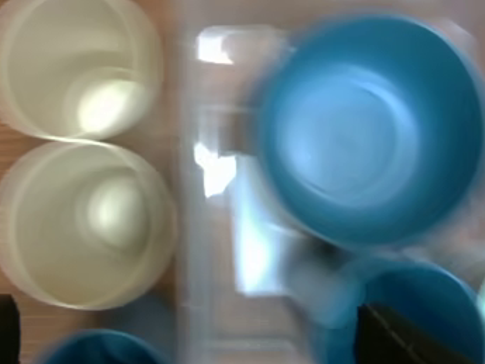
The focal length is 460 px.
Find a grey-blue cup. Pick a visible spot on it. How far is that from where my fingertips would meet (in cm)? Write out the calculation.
Where the fingertips would meet: at (187, 317), depth ≈ 9.5 cm
Grey-blue cup: at (376, 124), depth ≈ 37.6 cm
Ahead = object depth − fingertip depth = 37.6 − 9.5 = 28.1 cm
Right of the fingertips ≈ 15.3 cm
Down from the fingertips ≈ -6.0 cm
Distance = √(ahead² + right² + down²) = √(28.1² + 15.3² + (-6.0)²) = 32.6 cm
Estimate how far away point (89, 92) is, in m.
0.394
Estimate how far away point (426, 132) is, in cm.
36.1
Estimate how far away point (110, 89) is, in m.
0.395
